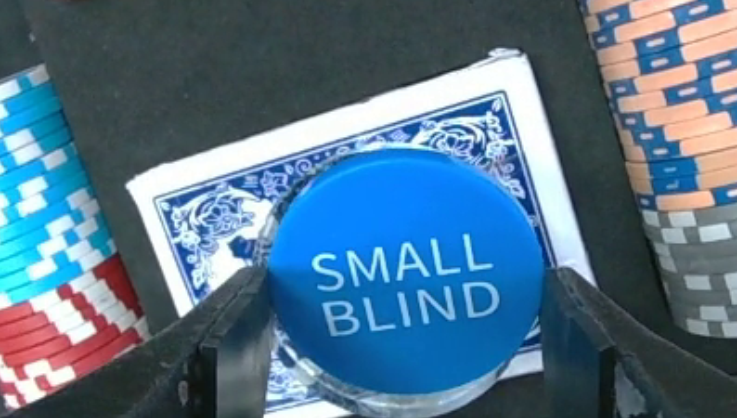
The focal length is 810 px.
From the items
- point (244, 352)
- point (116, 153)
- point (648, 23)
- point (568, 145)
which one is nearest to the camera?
point (244, 352)

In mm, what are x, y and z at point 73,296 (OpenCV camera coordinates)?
(-65, 19, 182)

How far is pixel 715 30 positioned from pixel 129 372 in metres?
0.110

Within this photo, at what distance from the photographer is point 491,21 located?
0.529 feet

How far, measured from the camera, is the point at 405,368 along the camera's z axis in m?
0.152

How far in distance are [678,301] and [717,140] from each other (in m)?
0.037

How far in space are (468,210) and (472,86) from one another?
33mm

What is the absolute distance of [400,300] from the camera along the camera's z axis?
14.6 cm

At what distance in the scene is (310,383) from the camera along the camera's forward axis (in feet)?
0.590

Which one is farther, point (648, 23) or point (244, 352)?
point (648, 23)

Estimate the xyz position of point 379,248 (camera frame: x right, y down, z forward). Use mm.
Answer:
(2, 7, 142)

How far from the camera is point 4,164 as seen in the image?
0.176 metres

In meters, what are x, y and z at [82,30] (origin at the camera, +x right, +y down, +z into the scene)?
(-0.062, -0.039, 0.179)

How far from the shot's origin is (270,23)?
0.171 meters

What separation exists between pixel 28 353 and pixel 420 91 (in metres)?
0.104

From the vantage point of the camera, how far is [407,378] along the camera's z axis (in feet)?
0.501

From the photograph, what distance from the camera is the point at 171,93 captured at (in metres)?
0.179

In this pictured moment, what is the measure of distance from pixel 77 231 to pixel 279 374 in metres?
0.055

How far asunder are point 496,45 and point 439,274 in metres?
0.051

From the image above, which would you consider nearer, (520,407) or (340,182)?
(340,182)

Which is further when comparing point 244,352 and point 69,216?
point 69,216

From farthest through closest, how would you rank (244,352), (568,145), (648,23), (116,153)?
(116,153) > (568,145) > (648,23) > (244,352)

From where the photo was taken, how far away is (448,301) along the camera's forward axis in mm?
145
